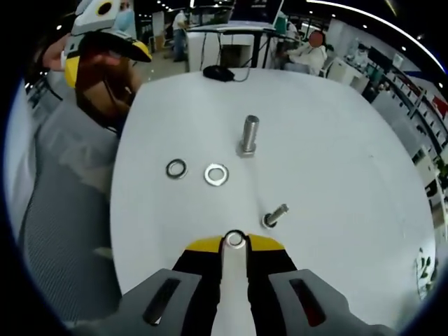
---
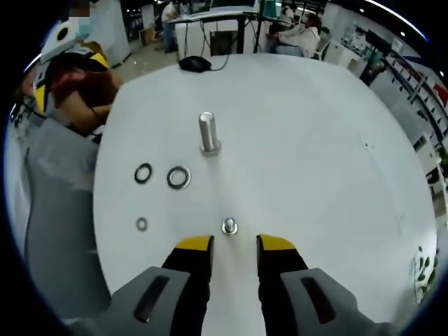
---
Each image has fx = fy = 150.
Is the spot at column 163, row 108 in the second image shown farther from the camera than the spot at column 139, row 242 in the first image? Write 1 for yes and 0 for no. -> 1
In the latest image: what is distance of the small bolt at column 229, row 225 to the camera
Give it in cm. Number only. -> 17.4
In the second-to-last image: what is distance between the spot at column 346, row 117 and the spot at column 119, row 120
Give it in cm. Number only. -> 84.8
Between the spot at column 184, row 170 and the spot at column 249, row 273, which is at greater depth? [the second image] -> spot at column 184, row 170
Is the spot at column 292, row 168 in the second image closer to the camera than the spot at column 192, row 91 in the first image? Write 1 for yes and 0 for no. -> 1
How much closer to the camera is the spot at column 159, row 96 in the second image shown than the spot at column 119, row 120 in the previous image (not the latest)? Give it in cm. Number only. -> 17.5
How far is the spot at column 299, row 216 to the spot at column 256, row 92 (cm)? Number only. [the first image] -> 32.4
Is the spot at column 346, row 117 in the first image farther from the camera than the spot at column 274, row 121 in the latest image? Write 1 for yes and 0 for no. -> 1
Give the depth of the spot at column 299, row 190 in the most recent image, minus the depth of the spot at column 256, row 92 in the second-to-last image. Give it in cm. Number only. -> -16.2
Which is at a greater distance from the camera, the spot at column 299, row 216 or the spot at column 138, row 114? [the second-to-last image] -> spot at column 138, row 114
